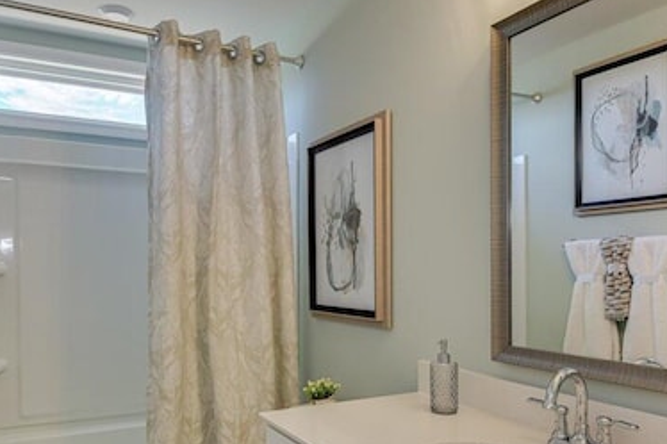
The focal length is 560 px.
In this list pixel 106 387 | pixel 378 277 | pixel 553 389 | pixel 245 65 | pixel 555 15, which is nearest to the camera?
pixel 553 389

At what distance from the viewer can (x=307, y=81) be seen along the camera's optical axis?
8.68 ft

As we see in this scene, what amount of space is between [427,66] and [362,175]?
1.59ft

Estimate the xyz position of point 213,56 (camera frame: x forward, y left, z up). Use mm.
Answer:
(2336, 507, 689)

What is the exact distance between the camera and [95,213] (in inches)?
117

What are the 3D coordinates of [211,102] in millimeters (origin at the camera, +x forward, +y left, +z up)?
(2328, 514, 496)

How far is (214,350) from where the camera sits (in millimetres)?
2199

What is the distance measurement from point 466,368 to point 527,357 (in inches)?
9.5

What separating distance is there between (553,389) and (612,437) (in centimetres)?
16

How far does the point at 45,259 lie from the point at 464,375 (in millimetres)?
2264

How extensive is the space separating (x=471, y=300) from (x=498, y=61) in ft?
2.23

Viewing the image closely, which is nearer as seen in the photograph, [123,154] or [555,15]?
[555,15]

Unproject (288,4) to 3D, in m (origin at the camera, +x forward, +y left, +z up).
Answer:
(2.55, 0.21, 0.98)

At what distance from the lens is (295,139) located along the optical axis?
2753mm

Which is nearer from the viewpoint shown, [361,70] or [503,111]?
[503,111]

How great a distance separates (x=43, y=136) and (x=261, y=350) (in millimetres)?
1703

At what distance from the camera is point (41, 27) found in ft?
9.36

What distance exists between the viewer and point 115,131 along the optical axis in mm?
3070

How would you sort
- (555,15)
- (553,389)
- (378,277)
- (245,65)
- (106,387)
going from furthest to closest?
(106,387) → (245,65) → (378,277) → (555,15) → (553,389)

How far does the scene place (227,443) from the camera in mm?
2162

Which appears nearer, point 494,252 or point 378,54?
point 494,252

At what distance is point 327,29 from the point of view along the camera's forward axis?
8.13 ft

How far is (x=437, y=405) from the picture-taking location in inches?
61.1
